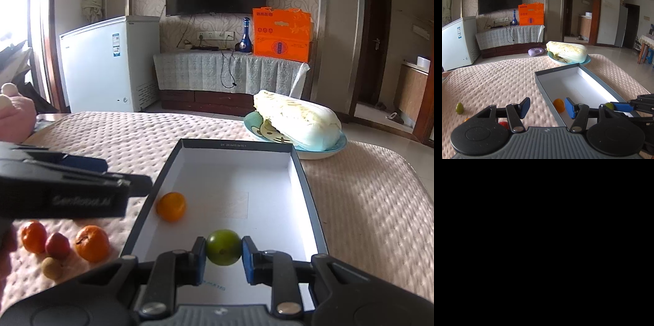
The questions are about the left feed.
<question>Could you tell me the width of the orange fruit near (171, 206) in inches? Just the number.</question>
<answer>1.5</answer>
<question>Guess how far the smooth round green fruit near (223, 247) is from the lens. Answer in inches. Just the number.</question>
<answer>5.3</answer>
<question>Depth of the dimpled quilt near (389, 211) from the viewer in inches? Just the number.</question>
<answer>10.8</answer>
